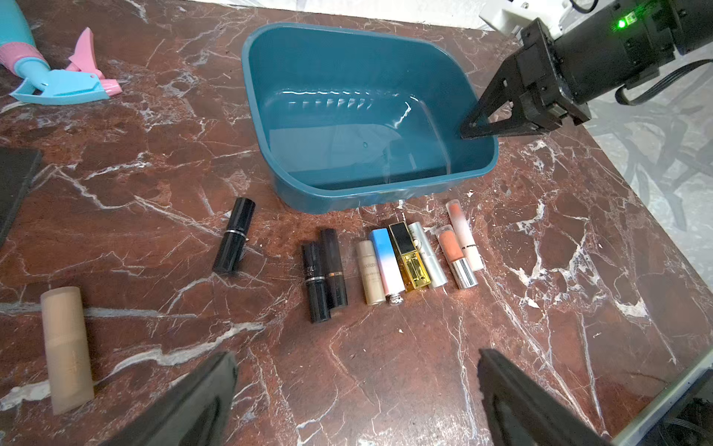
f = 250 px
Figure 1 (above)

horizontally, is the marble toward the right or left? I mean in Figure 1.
right
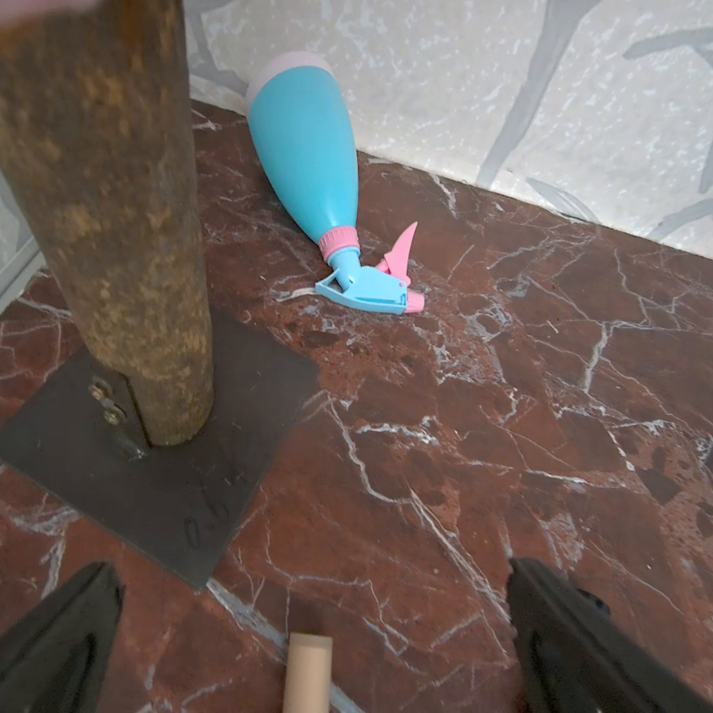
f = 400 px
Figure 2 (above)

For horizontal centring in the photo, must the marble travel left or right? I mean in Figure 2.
left
